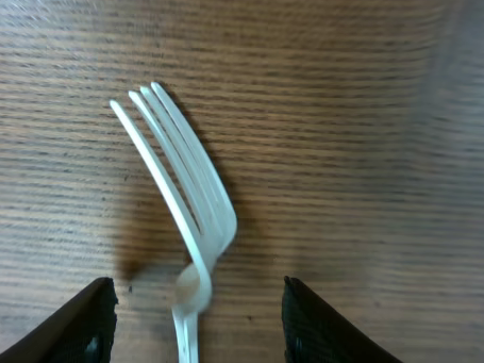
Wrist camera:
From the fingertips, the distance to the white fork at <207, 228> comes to 2 centimeters.
